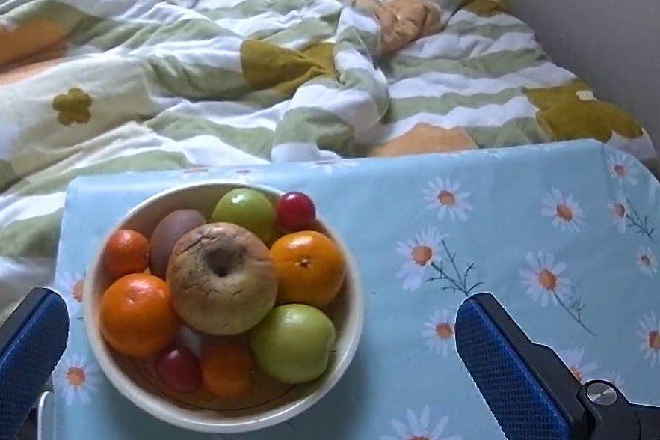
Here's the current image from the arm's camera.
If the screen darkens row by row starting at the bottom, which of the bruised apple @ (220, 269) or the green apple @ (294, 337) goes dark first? The green apple.
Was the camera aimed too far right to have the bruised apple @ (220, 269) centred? Yes.
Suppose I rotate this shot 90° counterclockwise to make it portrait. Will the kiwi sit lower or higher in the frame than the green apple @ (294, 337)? Lower.
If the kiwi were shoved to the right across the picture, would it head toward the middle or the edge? The middle.
